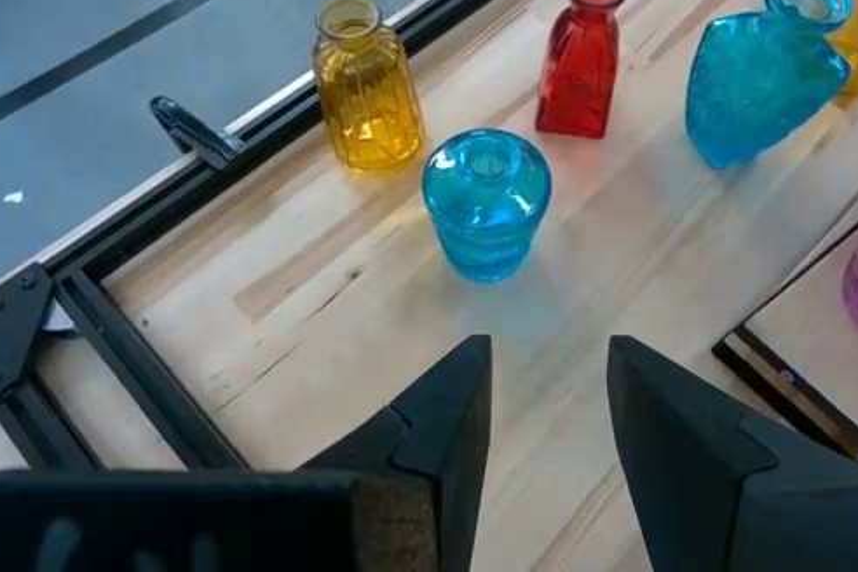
Scanning the photo from the right edge inward, does the cyan round vase at (487, 203) show up earlier than the larger cyan vase at (764, 72)?
No.
Going left to right through the image, is the amber ribbed vase at (368, 86) the first of the amber ribbed vase at (368, 86) and the larger cyan vase at (764, 72) you would count?
Yes.
Suppose this picture is shown in an ordinary, unmirrored preview. Does the slim red vase at (581, 51) appear on the left or right side of the amber ribbed vase at (368, 86)?
Right.
Working up from the photo's lower edge, would the cyan round vase at (487, 203) be met later than the slim red vase at (581, 51)?
No.
If the arm reached for the image centre instead of the slim red vase at (581, 51), which way would it be off from the slim red vase at (581, 51), left or right?
Left.
